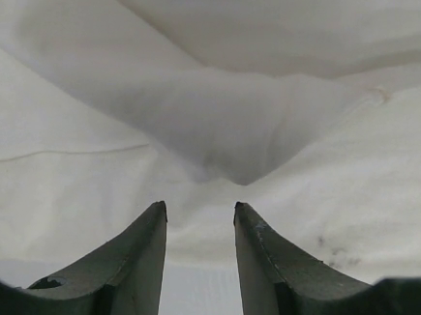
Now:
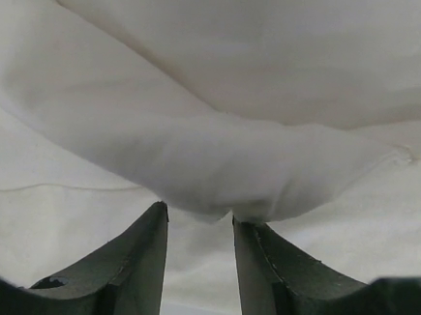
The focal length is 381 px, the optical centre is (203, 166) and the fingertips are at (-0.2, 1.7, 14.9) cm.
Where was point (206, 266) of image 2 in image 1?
[200, 222]
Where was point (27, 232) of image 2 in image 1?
[23, 203]
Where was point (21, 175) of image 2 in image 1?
[19, 143]
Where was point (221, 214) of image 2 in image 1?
[215, 169]
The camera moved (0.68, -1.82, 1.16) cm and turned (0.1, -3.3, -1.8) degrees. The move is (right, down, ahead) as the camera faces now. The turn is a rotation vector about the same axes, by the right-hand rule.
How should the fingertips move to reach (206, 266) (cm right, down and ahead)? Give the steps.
Same point in image 1: (200, 222)
Lens distortion: small
With the camera's turn undone = (200, 222) rotated by (-0.1, 3.3, 1.8) degrees = (220, 223)
Parallax in y = 223 - 266 = -43 px
Pixels from centre = 223 - 166 = 57 px
Depth = (focal length * move down - pixels from centre * move ahead) / parallax = (381 * (-1.82) - 57 * 1.16) / (-43) = (-693.42 - 66.12) / (-43) = -759.54 / (-43) = 17.7 cm
Right of the camera = (x - centre x) * depth / focal length = (206 - 203) * 17.7 / 381 = 0.1 cm
Down from the camera = (y - centre y) * depth / focal length = (266 - 166) * 17.7 / 381 = 4.6 cm
From the fingertips = (right, down, depth) - fingertips = (0.1, 4.6, 17.7) - (-0.2, 1.7, 14.9) = (0.3, 2.9, 2.8) cm
Between the fingers? no
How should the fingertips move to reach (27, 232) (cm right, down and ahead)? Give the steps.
Same point in image 1: (23, 203)
Lens distortion: small
With the camera's turn undone = (23, 203) rotated by (-0.1, 3.3, 1.8) degrees = (48, 198)
Parallax in y = 198 - 232 = -34 px
Pixels from centre = 198 - 166 = 32 px
Depth = (focal length * move down - pixels from centre * move ahead) / parallax = (381 * (-1.82) - 32 * 1.16) / (-34) = (-693.42 - 37.12) / (-34) = -730.54 / (-34) = 21.5 cm
Right of the camera = (x - centre x) * depth / focal length = (27 - 203) * 21.5 / 381 = -9.9 cm
Down from the camera = (y - centre y) * depth / focal length = (232 - 166) * 21.5 / 381 = 3.7 cm
From the fingertips = (right, down, depth) - fingertips = (-9.9, 3.7, 21.5) - (-0.2, 1.7, 14.9) = (-9.7, 2.0, 6.6) cm
Between the fingers? no
